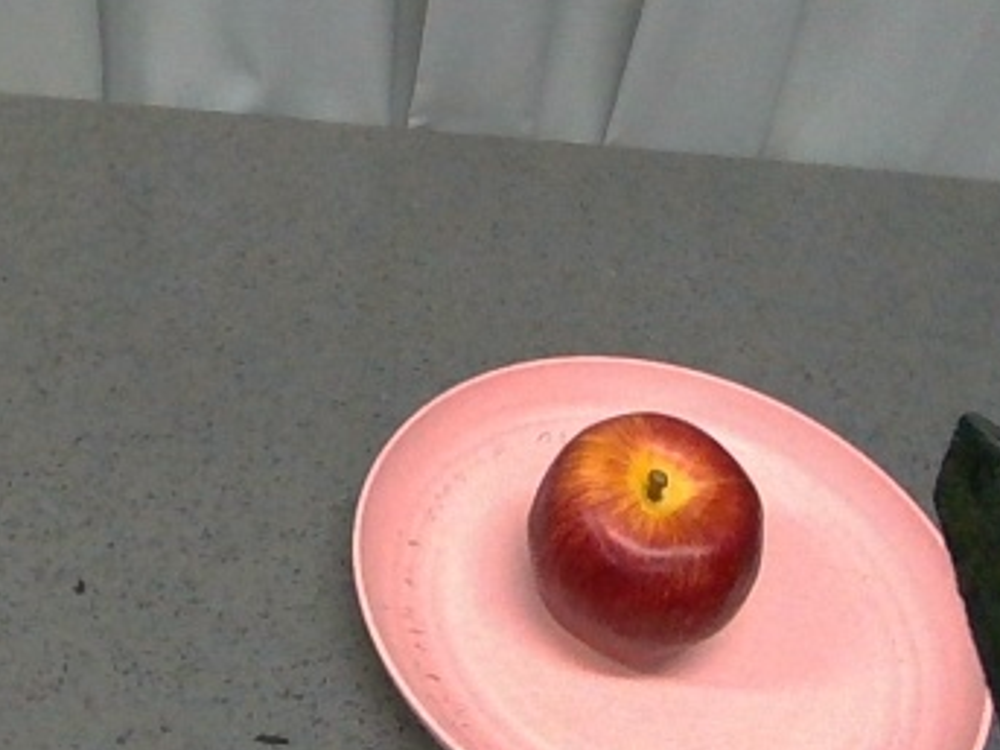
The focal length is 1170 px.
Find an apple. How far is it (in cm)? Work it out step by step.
Location: (645, 526)
Edges: (577, 638), (709, 439)
Size in pixels = √((709 − 577)² + (638 − 439)²) = 239 px
Actual size ≈ 8.1 cm
Distance = focal length × actual size ÷ size in pixels = 1170 × 8.1 ÷ 239 = 39.7 cm
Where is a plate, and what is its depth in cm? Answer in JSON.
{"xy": [800, 742], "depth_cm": 38.9}
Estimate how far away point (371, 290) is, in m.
0.598
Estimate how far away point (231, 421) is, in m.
0.509
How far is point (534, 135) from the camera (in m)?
0.749
